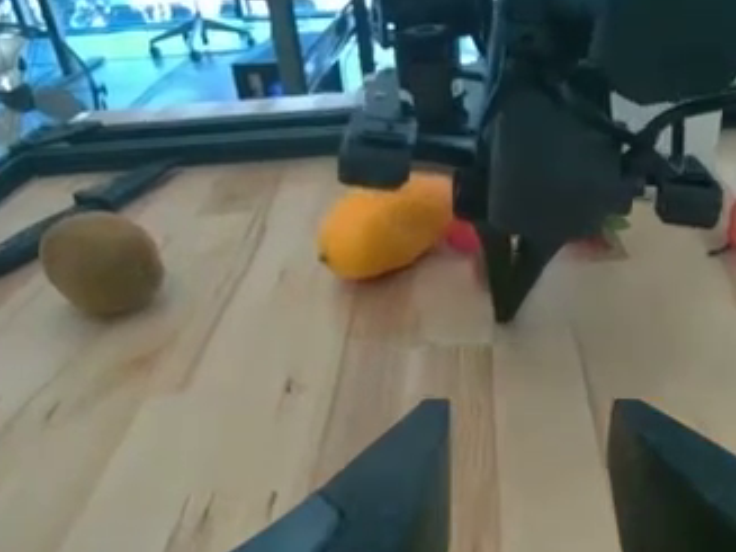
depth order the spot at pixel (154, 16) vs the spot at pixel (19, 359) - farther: spot at pixel (154, 16)
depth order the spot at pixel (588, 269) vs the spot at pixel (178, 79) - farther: spot at pixel (178, 79)
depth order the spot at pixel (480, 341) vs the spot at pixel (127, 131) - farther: spot at pixel (127, 131)
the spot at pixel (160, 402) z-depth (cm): 38
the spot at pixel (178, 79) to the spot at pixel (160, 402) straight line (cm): 353
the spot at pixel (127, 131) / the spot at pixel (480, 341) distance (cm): 47
